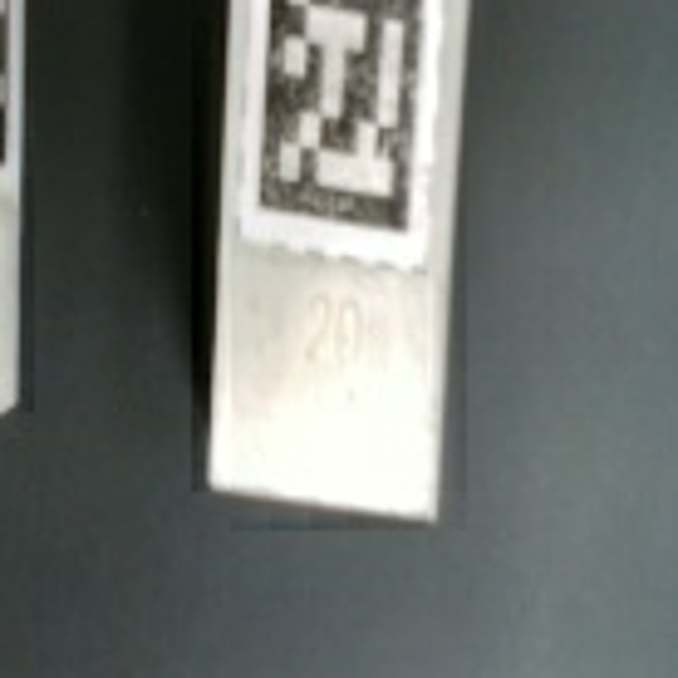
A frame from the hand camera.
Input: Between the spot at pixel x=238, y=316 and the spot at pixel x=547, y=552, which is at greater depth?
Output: The spot at pixel x=547, y=552
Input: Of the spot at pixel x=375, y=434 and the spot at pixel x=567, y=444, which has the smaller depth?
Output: The spot at pixel x=375, y=434
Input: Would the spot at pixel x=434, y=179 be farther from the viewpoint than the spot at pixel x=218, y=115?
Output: Nope
